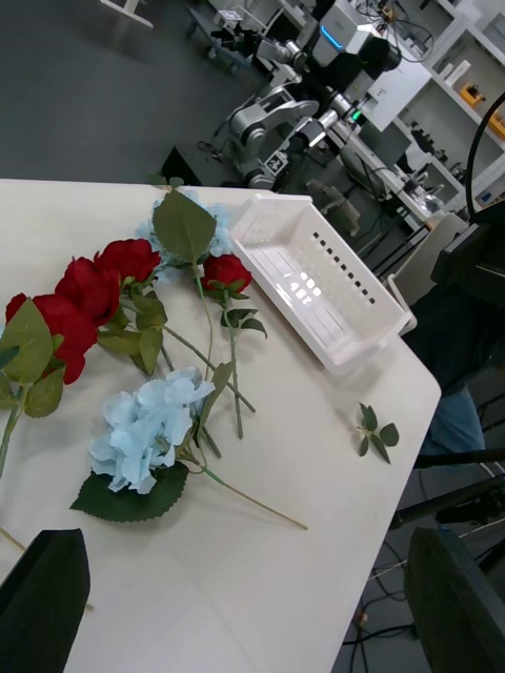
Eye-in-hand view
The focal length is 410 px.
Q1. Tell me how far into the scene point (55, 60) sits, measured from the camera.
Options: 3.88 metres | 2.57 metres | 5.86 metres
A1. 2.57 metres

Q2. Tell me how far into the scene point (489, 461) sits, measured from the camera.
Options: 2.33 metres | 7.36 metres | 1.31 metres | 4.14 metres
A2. 1.31 metres

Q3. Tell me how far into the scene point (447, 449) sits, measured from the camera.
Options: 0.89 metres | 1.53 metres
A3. 1.53 metres

